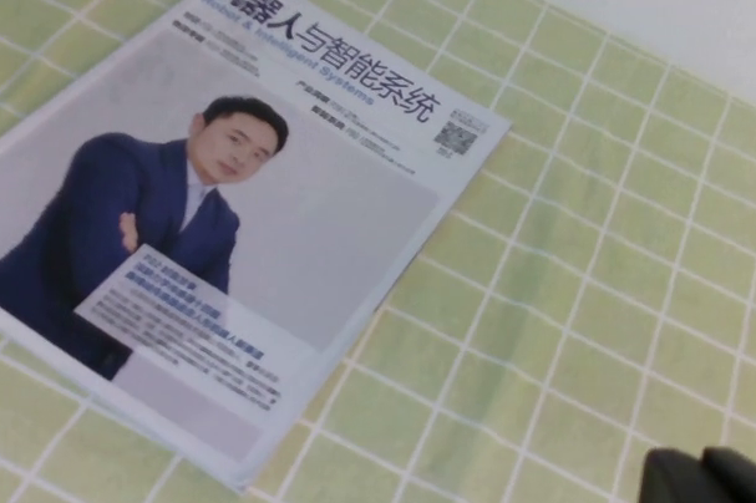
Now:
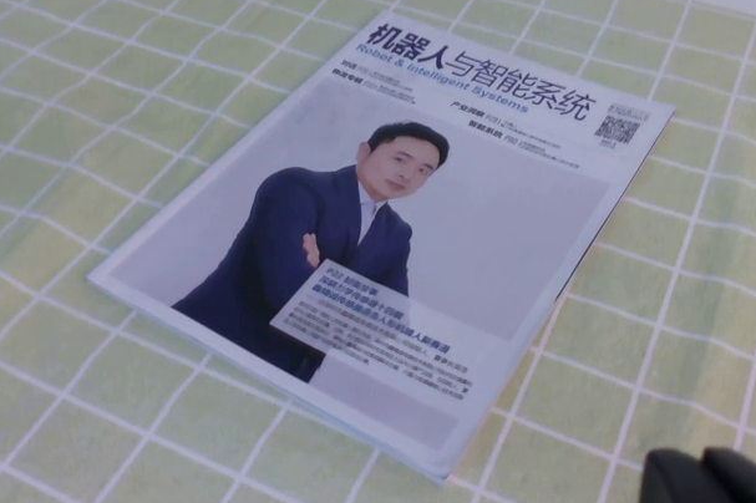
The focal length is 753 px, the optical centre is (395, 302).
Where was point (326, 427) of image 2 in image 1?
[127, 431]
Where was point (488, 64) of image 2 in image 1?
[340, 42]
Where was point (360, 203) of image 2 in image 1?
[187, 184]
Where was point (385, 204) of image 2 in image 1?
[214, 189]
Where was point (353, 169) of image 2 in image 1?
[183, 144]
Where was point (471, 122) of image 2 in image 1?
[314, 107]
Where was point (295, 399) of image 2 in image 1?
[96, 397]
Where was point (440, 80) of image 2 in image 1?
[288, 53]
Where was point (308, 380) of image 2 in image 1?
[111, 378]
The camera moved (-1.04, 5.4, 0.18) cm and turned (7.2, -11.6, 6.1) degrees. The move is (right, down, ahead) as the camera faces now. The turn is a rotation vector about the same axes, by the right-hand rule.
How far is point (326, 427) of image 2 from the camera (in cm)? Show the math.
In image 1: (127, 431)
Lens distortion: small
Corrected for the turn = (127, 431) rotated by (-7.2, 11.6, -6.1) degrees = (303, 542)
Disparity in y = 542 − 427 = 115 px
Pixels from centre = 542 − 302 = 240 px
Depth = (focal length × move down − pixels from centre × move ahead) ÷ disparity = (753 × 5.4 − 240 × 0.18) ÷ 115 = (4066.2 − 43.2) ÷ 115 = 4023 ÷ 115 = 35.0 cm
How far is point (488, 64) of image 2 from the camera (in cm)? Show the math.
In image 1: (340, 42)
Lens distortion: small
Corrected for the turn = (340, 42) rotated by (-7.2, 11.6, -6.1) degrees = (471, 143)
Disparity in y = 143 − 64 = 79 px
Pixels from centre = 143 − 302 = -159 px
Depth = (focal length × move down − pixels from centre × move ahead) ÷ disparity = (753 × 5.4 − (-159) × 0.18) ÷ 79 = (4066.2 − (-28.62)) ÷ 79 = 4094.82 ÷ 79 = 51.8 cm
